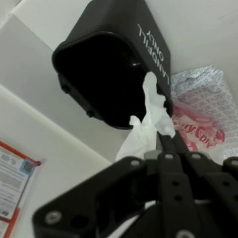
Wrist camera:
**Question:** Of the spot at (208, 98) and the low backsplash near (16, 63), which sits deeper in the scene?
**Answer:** the spot at (208, 98)

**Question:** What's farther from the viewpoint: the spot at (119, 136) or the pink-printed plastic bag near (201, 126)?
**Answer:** the spot at (119, 136)

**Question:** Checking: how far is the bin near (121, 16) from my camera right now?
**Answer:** about 12.2 inches

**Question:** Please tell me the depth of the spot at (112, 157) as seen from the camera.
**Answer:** about 24.0 inches

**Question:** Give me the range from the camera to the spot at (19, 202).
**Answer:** about 15.4 inches

